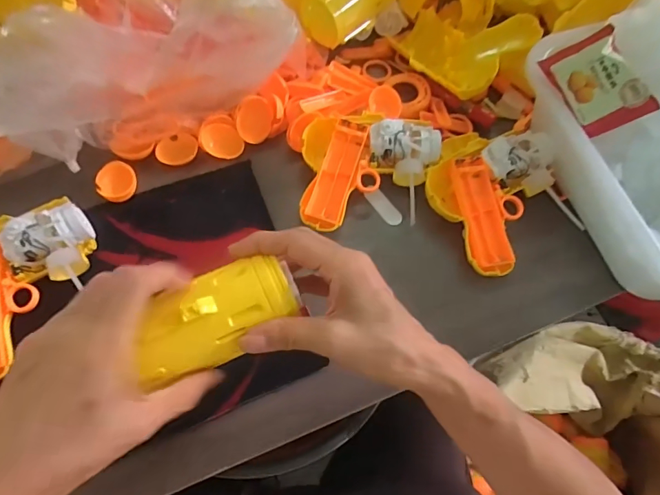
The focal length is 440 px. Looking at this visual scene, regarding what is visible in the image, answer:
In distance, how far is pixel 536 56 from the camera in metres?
0.42

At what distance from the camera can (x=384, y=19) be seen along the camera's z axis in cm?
52.4

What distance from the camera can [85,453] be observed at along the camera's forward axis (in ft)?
0.71

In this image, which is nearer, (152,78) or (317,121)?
(152,78)

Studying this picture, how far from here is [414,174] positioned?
428mm

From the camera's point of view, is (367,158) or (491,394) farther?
(367,158)

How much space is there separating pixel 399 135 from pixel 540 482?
1.020ft

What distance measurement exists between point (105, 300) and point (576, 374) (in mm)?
775

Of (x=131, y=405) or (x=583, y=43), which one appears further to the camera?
(x=583, y=43)

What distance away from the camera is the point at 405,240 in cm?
43.8

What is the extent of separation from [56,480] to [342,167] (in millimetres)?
331

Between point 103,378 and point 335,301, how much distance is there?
0.424ft

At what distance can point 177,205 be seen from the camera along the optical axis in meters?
0.46

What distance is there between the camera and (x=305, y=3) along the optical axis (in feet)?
1.49

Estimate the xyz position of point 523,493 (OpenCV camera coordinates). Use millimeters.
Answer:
(131, 166, 296)

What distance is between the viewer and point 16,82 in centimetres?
36.8

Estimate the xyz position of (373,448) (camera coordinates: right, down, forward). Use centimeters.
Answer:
(5.0, 23.5, 51.3)

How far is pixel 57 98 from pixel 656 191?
543mm

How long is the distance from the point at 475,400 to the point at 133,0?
414 millimetres

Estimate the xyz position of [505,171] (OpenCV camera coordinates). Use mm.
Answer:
(172, -74, 432)

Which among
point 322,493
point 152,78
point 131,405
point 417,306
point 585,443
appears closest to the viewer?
point 131,405

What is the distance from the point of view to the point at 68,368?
212 mm

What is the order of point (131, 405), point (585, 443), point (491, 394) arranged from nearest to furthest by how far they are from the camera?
point (131, 405) → point (491, 394) → point (585, 443)
